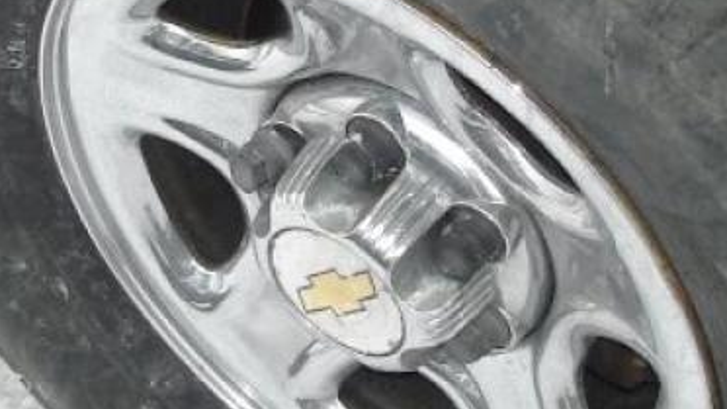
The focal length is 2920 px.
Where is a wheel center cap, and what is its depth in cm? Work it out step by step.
Position in the image: (337, 290)
Edge pixels: (276, 235), (399, 347)
Span in pixels = √((399 - 276)² + (347 - 235)²) = 166 px
True span ≈ 8.8 cm
Distance = focal length · true span / span in pixels = 2920 · 8.8 / 166 = 154.8 cm
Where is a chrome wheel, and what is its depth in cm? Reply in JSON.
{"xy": [376, 245], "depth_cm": 149.7}
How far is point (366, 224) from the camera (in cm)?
150.1
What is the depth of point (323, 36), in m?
1.47
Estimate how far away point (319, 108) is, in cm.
151.0
